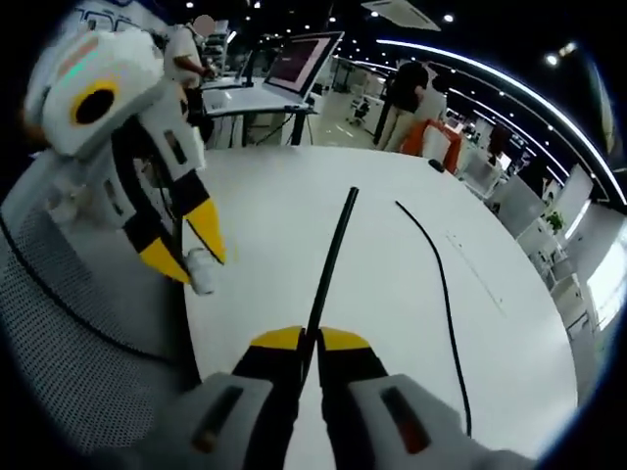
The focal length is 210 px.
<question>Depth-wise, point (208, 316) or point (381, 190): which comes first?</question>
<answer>Point (208, 316).</answer>
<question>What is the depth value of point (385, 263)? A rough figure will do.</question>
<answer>345 mm.</answer>
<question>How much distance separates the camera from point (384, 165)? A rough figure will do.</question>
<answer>670 mm.</answer>
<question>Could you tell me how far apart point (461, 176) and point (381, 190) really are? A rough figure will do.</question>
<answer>2121 mm.</answer>
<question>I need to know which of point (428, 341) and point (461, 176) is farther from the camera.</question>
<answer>Point (461, 176).</answer>
